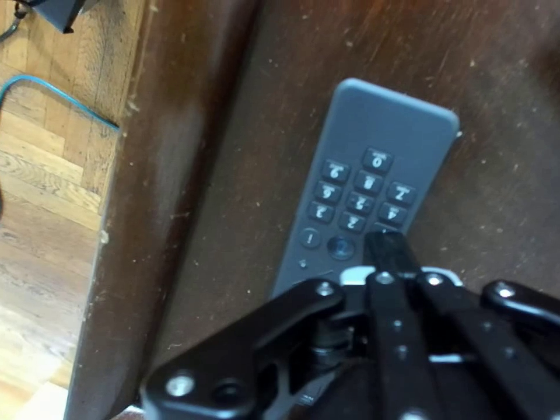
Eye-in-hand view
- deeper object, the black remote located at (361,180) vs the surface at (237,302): surface at (237,302)
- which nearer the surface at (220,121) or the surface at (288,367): surface at (288,367)
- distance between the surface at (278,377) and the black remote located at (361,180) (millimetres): 83
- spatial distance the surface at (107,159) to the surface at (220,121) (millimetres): 891
